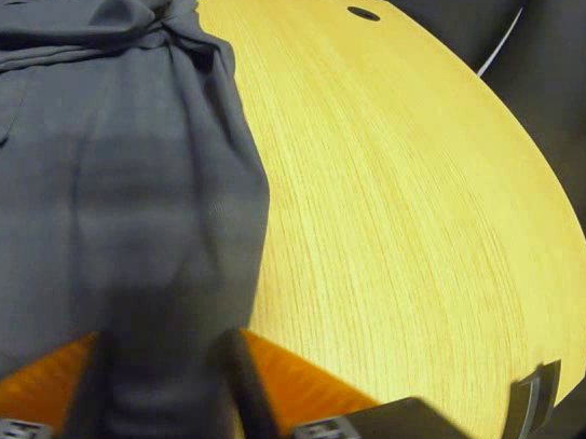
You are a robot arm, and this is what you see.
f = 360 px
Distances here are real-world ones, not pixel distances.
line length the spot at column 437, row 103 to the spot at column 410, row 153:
5.0 inches.
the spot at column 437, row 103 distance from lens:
13.4 inches.
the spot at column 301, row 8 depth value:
15.9 inches.
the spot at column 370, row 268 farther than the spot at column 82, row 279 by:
2.4 inches.
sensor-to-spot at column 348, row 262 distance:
7.8 inches.
